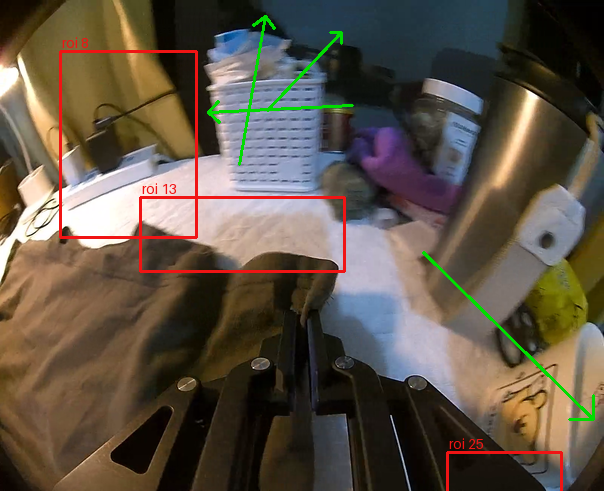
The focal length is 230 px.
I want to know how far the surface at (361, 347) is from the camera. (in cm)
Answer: 13.1 cm
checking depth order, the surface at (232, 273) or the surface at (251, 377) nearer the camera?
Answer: The surface at (251, 377)
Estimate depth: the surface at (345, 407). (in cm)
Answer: 6.2 cm
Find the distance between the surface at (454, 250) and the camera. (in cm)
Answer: 11.5 cm
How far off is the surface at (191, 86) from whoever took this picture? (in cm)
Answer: 20.2 cm
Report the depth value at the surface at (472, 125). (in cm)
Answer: 15.3 cm
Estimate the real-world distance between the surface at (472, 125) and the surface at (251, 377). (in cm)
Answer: 26.4 cm
